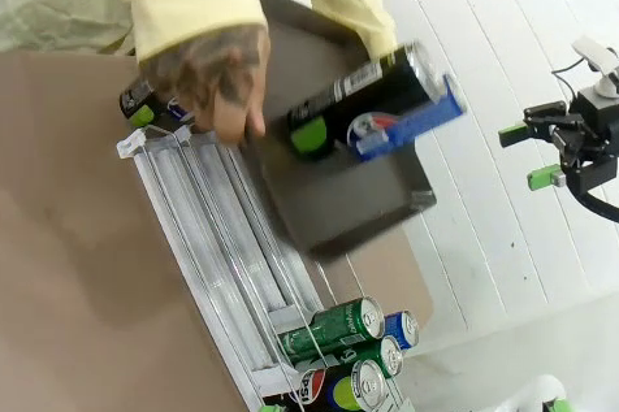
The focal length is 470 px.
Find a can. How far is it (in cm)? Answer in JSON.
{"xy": [353, 322], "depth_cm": 51.8}
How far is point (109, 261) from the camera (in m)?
0.42
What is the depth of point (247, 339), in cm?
54.3
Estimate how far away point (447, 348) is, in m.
2.13
